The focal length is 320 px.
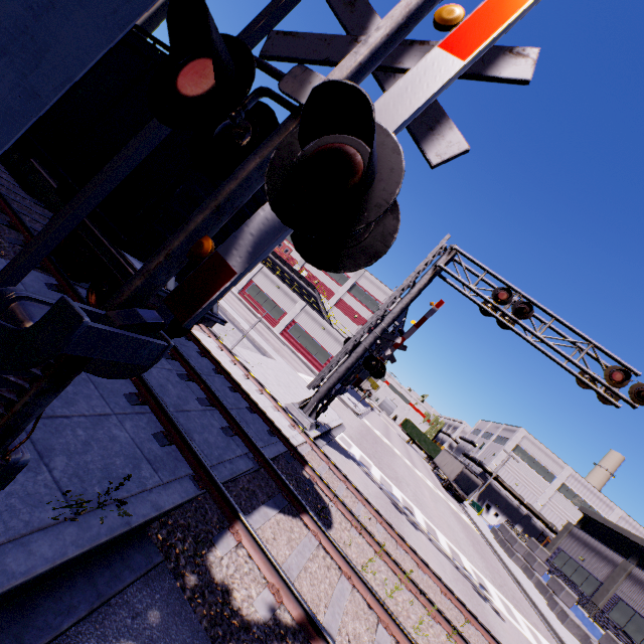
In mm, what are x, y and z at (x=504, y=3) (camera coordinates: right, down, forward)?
(1168, -2036, 2059)

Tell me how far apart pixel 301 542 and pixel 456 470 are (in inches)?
1654

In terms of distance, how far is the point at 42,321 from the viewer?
5.65 feet

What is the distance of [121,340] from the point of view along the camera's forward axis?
77.4 inches

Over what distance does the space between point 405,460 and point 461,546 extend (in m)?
15.1

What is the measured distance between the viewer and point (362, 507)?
9.60 m

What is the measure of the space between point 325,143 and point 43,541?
3.68 m

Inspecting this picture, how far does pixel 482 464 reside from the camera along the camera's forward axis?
52.2 meters

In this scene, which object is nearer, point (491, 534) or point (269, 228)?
point (269, 228)

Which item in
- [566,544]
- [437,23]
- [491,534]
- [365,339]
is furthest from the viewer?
[491,534]

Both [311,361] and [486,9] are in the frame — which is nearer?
[486,9]

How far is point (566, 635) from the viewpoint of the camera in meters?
18.4

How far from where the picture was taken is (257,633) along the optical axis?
11.7ft

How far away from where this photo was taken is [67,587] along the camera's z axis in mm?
2688

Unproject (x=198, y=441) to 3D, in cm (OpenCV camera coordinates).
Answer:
(-217, 209, 566)

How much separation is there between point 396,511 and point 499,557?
19.6 metres

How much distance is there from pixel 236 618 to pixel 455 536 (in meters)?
20.0

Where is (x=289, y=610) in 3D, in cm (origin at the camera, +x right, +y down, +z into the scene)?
(-41, 363, 405)

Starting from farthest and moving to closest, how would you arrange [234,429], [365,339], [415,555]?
[365,339], [415,555], [234,429]

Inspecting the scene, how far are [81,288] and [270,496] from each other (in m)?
6.01

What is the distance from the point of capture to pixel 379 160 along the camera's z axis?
5.59 feet

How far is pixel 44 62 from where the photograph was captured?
12.1ft

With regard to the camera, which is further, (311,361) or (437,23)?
(311,361)
